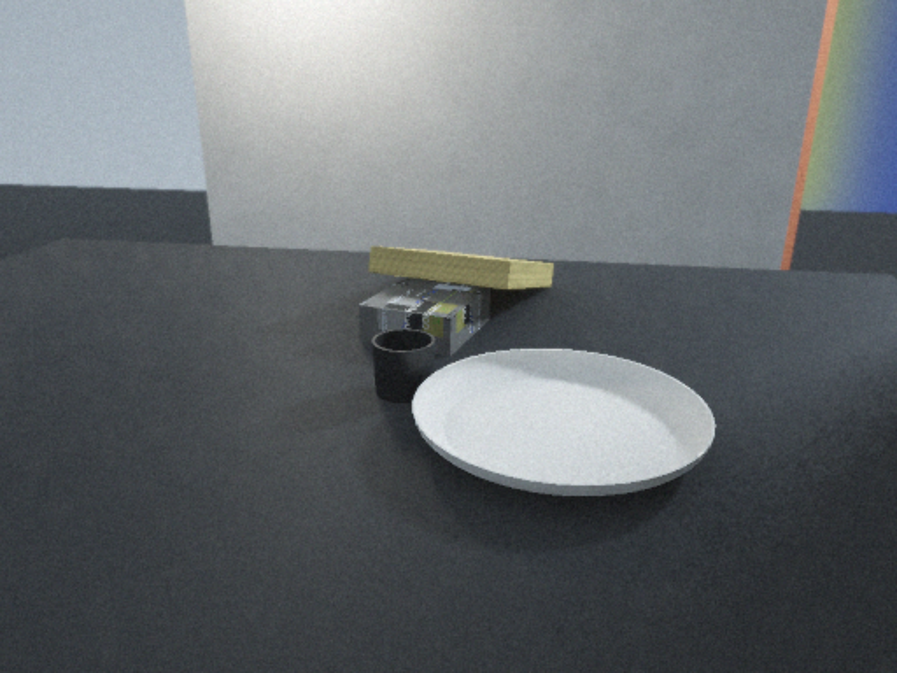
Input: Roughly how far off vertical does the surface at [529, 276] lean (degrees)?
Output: Around 0°
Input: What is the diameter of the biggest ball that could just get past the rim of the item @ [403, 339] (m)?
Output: Around 0.032 m
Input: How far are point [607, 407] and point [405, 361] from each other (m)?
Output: Around 0.112 m
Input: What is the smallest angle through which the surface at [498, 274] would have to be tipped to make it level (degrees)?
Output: Around 76°
